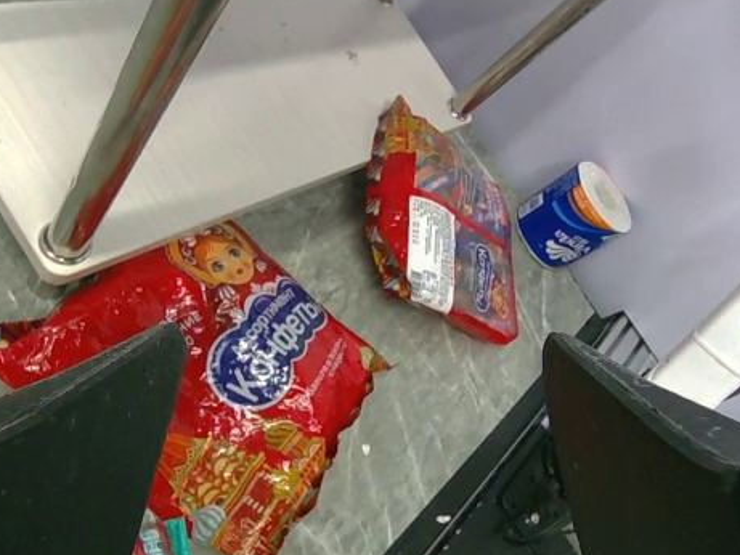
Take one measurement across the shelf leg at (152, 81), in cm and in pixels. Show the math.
Actual size ≈ 2.4 cm
Opposite edges: (122, 67), (176, 92)
Size in pixels = sqrt((176 - 122)^2 + (92 - 67)^2) = 60 px
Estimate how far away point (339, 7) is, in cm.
66.4
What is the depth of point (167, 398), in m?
0.141
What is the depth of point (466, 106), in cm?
70.3
